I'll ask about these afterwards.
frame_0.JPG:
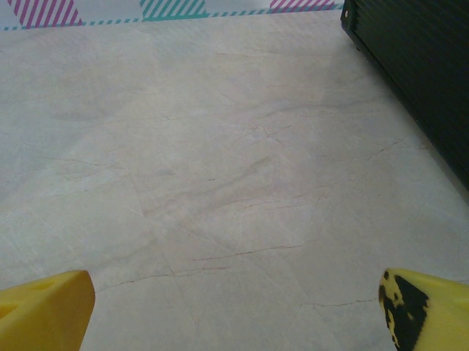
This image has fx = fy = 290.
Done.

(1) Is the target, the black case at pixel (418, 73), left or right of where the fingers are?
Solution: Right.
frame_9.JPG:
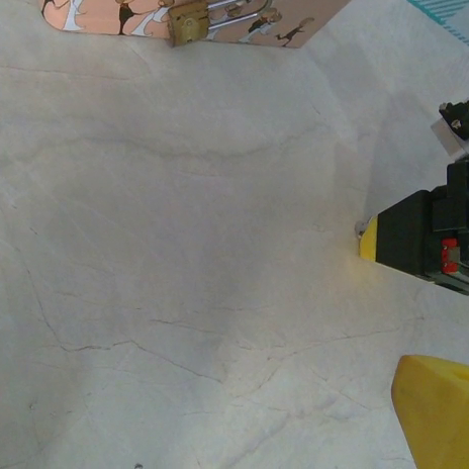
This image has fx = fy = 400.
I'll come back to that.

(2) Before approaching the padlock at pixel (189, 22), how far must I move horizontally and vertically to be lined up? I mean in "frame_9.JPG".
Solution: Left by 1 millimeter; up by 80 millimeters.
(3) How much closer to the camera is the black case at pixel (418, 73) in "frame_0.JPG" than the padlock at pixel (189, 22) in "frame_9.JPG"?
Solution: 57 millimeters.
